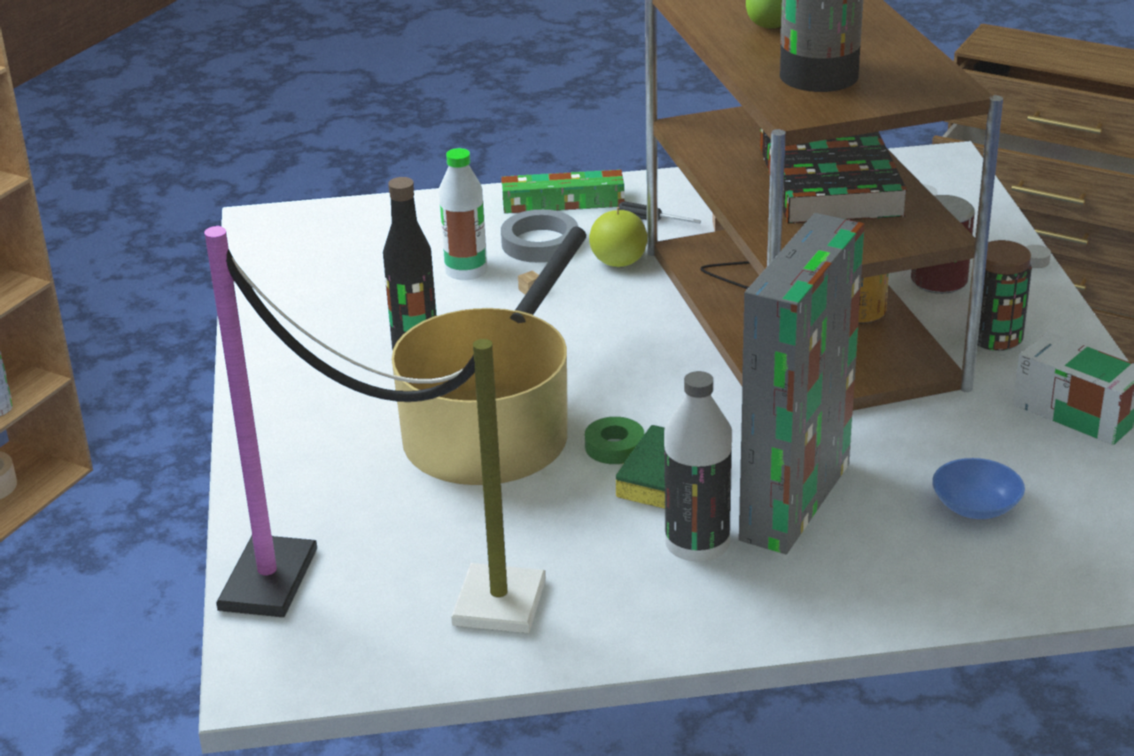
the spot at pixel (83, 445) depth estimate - 3.63m
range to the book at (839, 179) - 2.20m
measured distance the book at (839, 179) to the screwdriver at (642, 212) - 0.46m
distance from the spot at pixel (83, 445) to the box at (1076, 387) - 2.14m
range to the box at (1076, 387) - 2.13m
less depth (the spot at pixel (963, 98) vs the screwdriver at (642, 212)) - the spot at pixel (963, 98)
